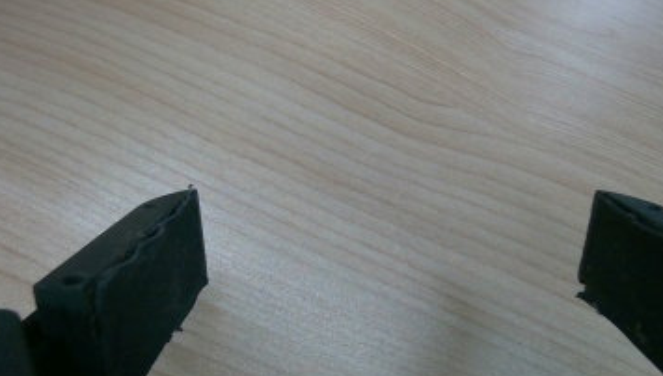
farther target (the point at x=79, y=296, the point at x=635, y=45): The point at x=635, y=45.
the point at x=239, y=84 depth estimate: 153 mm.
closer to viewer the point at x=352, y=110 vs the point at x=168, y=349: The point at x=168, y=349.
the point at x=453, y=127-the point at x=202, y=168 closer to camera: The point at x=202, y=168.
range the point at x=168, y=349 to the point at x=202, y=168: 55 mm.
